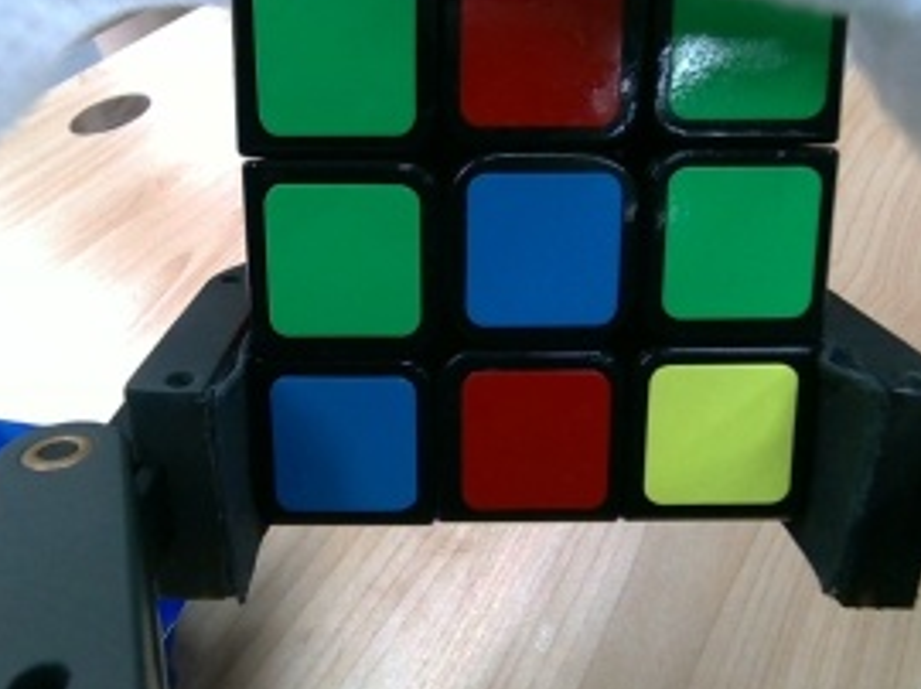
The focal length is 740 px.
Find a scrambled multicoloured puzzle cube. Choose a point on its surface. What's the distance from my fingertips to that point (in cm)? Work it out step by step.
Where the fingertips would meet: at (494, 313), depth ~ 11.2 cm
Scrambled multicoloured puzzle cube: at (537, 117), depth ~ 7.2 cm
Ahead = object depth - fingertip depth = 7.2 - 11.2 = -4.0 cm
Right of the fingertips ~ 0.1 cm
Down from the fingertips ~ -2.0 cm
Total distance = sqrt(ahead**2 + right**2 + down**2) = sqrt((-4.0)**2 + 0.1**2 + (-2.0)**2) = 4.5 cm
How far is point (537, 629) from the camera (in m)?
0.168
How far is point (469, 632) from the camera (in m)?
0.170
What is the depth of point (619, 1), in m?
0.069
